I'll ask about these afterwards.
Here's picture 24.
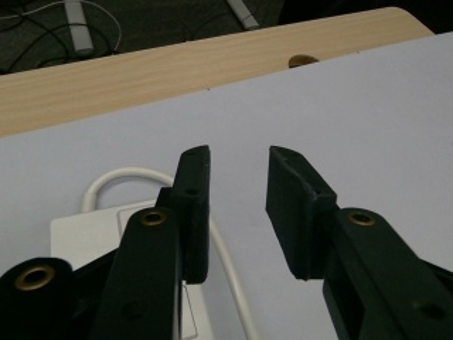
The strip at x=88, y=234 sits 20cm from the camera.
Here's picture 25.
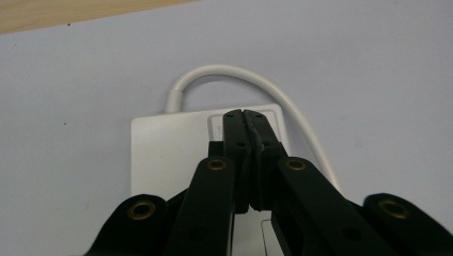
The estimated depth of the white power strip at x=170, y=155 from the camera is 12cm.
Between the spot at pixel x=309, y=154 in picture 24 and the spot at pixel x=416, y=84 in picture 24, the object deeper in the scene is the spot at pixel x=416, y=84 in picture 24.
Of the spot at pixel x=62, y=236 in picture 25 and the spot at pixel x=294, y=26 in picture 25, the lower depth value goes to the spot at pixel x=62, y=236 in picture 25.
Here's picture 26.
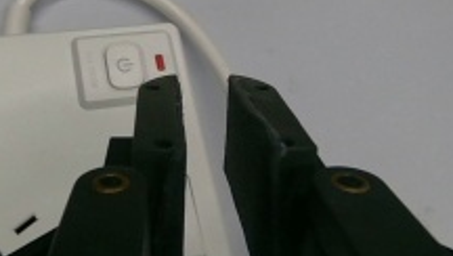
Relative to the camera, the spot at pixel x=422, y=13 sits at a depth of 25cm.
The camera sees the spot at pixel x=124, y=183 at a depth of 7cm.
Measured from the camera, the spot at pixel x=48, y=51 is 16cm away.
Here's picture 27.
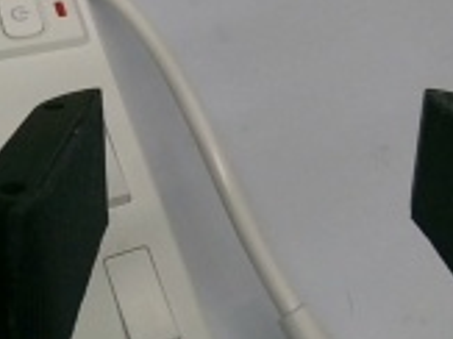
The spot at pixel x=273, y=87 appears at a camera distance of 25cm.
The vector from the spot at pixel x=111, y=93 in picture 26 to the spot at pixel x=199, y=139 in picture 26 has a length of 4cm.
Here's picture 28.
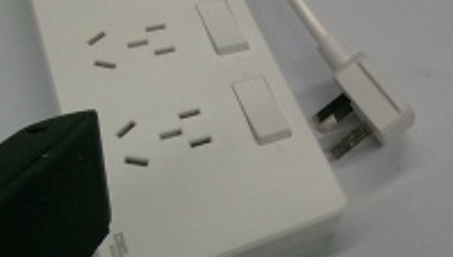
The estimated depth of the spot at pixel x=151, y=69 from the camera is 20cm.
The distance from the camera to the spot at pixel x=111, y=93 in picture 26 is 16cm.
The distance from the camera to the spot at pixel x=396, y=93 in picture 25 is 17cm.
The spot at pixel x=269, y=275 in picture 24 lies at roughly 22cm from the camera.
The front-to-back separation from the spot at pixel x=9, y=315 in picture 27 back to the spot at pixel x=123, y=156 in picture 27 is 12cm.
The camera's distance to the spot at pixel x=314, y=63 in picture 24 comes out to 36cm.
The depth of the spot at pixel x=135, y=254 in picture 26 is 6cm.
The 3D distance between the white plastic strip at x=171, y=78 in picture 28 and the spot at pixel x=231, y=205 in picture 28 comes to 6cm.
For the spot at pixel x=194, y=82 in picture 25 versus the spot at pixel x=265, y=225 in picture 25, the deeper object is the spot at pixel x=194, y=82 in picture 25.
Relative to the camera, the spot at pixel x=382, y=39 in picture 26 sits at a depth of 24cm.
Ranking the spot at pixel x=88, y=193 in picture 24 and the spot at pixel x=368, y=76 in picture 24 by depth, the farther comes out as the spot at pixel x=368, y=76 in picture 24.
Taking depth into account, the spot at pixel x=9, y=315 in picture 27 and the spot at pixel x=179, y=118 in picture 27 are 16cm apart.
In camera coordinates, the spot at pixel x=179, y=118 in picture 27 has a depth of 23cm.
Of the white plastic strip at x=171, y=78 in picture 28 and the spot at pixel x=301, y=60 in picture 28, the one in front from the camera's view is the white plastic strip at x=171, y=78 in picture 28.
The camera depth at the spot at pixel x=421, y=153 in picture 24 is 31cm.
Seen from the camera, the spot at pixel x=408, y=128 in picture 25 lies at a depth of 16cm.
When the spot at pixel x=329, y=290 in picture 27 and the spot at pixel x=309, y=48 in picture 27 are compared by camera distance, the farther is the spot at pixel x=309, y=48 in picture 27.
